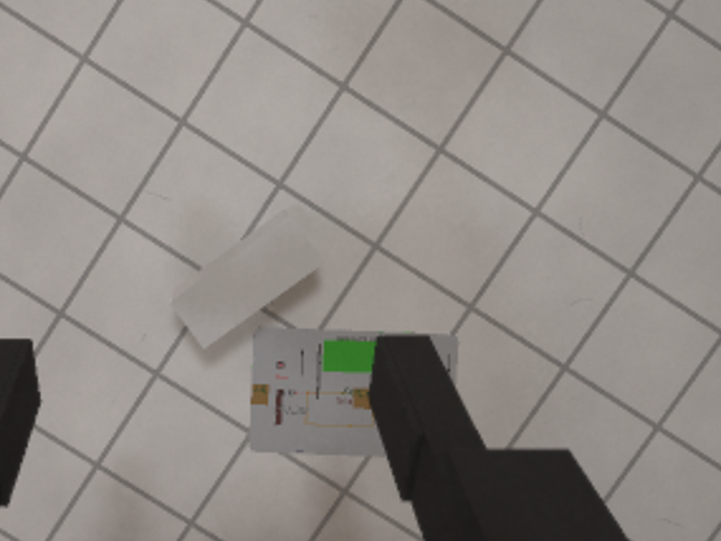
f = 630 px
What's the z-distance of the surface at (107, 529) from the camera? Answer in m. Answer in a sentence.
From the viewpoint of this photo, the surface at (107, 529) is 0.269 m away.
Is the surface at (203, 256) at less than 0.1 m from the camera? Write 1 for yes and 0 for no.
0
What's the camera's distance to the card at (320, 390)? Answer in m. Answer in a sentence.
The camera sees the card at (320, 390) at a depth of 0.277 m.
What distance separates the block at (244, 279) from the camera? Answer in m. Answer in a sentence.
The distance from the camera to the block at (244, 279) comes out to 0.238 m.
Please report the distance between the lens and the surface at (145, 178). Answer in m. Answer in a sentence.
The camera depth at the surface at (145, 178) is 0.244 m.
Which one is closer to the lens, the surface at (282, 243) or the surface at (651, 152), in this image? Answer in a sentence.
Measured from the camera, the closer of the surface at (282, 243) and the surface at (651, 152) is the surface at (282, 243).
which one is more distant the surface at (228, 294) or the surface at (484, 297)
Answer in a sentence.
Of the surface at (228, 294) and the surface at (484, 297), the camera is farther from the surface at (484, 297).
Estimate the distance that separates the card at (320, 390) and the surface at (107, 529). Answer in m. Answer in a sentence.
The segment joining the card at (320, 390) and the surface at (107, 529) has a length of 0.110 m.
